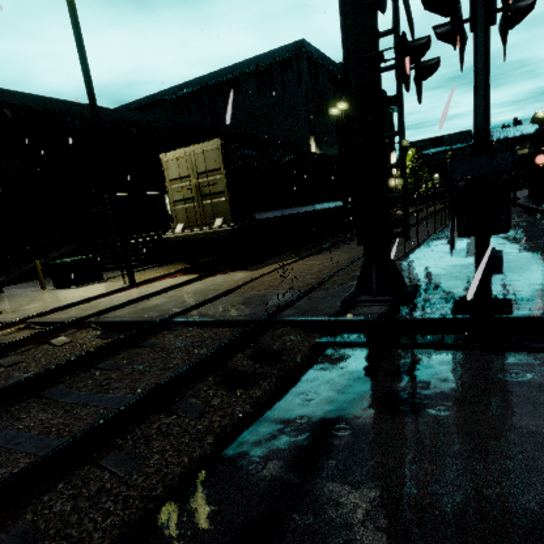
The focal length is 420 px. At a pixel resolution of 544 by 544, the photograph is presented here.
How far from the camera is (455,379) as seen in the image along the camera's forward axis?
14.1 feet

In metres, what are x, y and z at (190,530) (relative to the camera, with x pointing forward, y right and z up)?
(2.52, -0.54, -1.70)

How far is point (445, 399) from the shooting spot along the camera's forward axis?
391cm

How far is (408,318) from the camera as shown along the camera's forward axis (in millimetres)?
5729

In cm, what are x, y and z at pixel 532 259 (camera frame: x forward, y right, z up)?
(880, 522, 17)

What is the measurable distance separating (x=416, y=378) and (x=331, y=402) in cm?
101

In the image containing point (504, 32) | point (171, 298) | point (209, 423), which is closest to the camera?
point (209, 423)

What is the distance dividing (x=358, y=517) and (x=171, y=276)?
42.0 ft

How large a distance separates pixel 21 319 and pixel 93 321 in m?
2.34

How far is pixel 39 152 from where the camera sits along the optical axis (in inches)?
1084

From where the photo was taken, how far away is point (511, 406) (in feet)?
12.0

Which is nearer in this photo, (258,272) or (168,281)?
(258,272)

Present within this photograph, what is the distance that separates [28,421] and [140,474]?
79.7 inches

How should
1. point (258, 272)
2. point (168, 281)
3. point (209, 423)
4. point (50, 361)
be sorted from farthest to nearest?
point (168, 281)
point (258, 272)
point (50, 361)
point (209, 423)

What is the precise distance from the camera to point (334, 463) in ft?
10.1

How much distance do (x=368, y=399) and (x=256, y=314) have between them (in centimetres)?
341

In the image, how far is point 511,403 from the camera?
3.70m

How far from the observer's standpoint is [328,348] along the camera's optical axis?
19.0ft

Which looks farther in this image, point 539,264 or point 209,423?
point 539,264

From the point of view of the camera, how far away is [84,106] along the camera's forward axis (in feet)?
98.1

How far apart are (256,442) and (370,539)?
141 cm

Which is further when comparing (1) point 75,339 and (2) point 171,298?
(2) point 171,298

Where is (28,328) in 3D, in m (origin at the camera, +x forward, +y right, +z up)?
(9.46, -5.74, -1.37)
